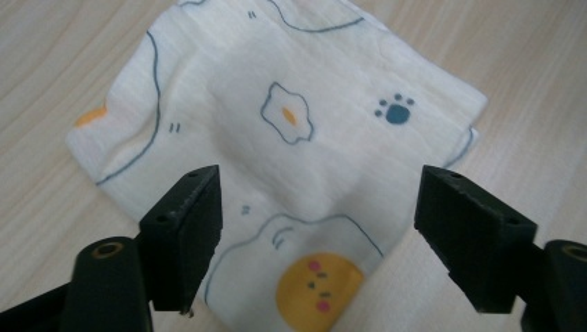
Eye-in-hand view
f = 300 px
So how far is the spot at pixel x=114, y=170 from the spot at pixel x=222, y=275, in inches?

The distance is about 3 in.

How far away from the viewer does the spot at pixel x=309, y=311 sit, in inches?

I'd estimate 5 in.

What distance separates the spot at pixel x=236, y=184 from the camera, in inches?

Somewhere near 6 in.

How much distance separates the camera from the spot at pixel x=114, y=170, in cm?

That's 15 cm.

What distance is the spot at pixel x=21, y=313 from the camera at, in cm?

Roughly 6 cm from the viewpoint.

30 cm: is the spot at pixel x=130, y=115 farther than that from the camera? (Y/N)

N

